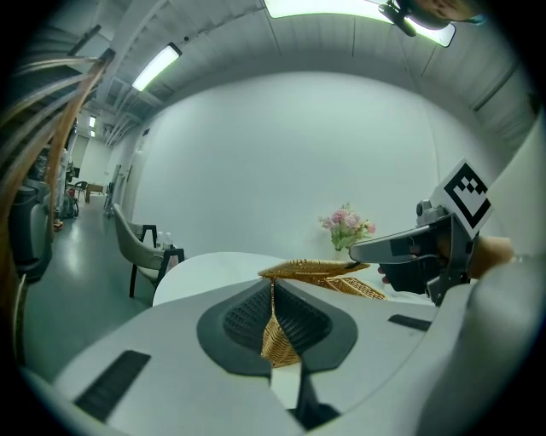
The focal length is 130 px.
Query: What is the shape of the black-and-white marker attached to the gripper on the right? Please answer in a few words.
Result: Square
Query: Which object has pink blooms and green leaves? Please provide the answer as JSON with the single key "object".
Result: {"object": "bouquet of flowers"}
Query: Camera-to-spot at [276, 113] range? [mm] Return JSON.
Result: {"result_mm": 774}
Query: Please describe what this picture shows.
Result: A wide-angle view from a gripper shows a golden woven item held above a white table, with a vase of flowers, another gripper on the right, a chair and a long room with a grey floor in the background.
